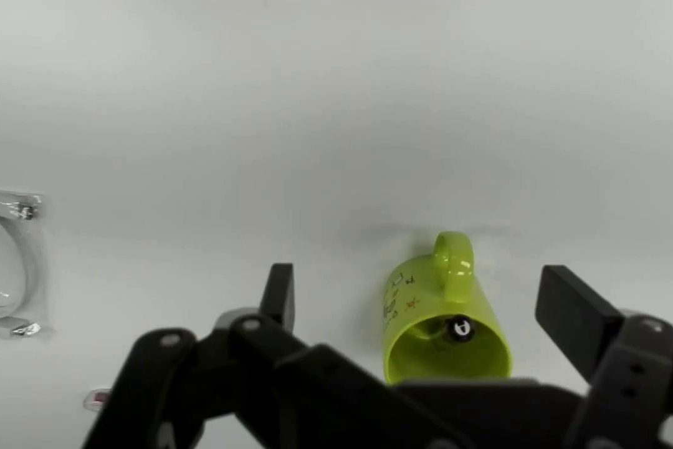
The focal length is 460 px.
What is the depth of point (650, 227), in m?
0.358
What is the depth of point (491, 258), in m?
0.379
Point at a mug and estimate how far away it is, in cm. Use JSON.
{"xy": [445, 325], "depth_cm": 27.5}
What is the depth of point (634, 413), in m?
0.078
